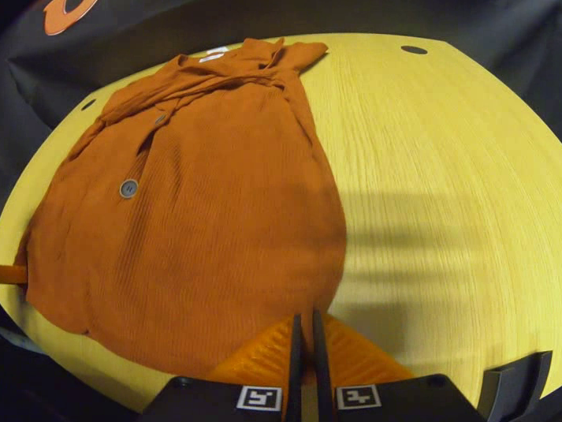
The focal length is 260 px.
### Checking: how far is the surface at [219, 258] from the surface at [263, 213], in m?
0.06 meters.

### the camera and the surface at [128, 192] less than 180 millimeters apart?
No.

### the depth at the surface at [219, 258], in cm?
20 centimeters.

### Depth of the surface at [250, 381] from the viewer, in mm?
76 millimeters.

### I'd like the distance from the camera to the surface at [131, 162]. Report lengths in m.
0.32 meters.

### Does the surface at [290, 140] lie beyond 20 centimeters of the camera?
Yes.

